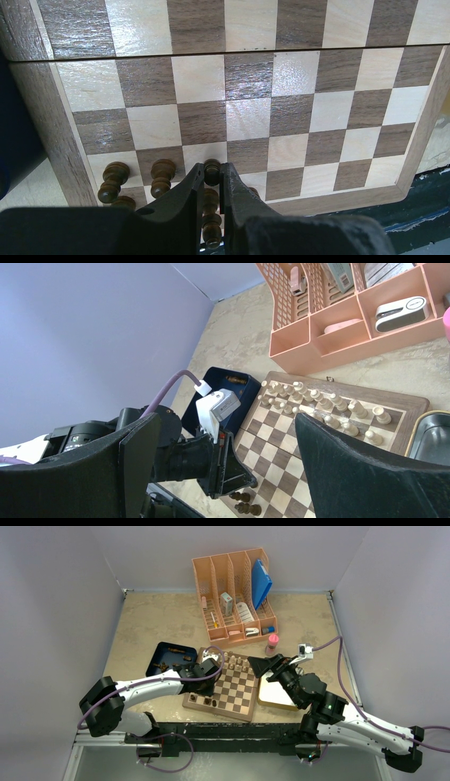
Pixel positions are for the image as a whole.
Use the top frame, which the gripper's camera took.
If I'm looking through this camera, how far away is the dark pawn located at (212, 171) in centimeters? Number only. 14.4
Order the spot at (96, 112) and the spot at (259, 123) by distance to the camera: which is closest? spot at (96, 112)
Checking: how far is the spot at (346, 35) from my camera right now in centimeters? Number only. 14.2
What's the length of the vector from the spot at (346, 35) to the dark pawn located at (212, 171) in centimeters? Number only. 12.0
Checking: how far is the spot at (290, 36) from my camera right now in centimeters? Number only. 13.7
